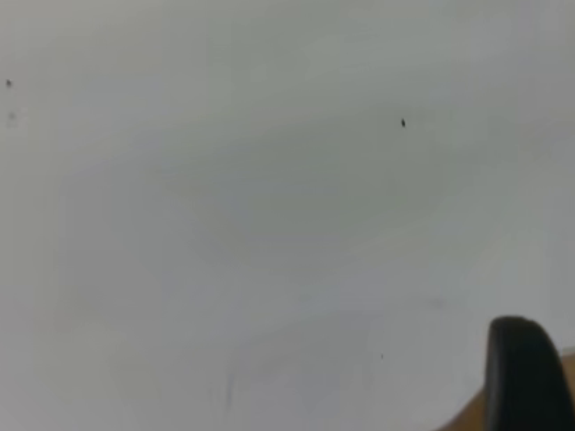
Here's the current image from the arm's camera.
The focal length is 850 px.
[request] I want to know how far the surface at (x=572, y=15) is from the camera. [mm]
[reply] 464 mm.
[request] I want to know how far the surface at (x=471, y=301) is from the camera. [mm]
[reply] 419 mm.
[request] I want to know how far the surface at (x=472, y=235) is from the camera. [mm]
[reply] 430 mm.
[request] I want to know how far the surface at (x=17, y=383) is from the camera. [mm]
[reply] 430 mm.
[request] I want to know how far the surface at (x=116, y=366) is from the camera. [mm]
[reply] 427 mm.
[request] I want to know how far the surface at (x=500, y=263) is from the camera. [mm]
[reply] 424 mm.
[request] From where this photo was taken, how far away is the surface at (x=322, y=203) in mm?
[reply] 443 mm.
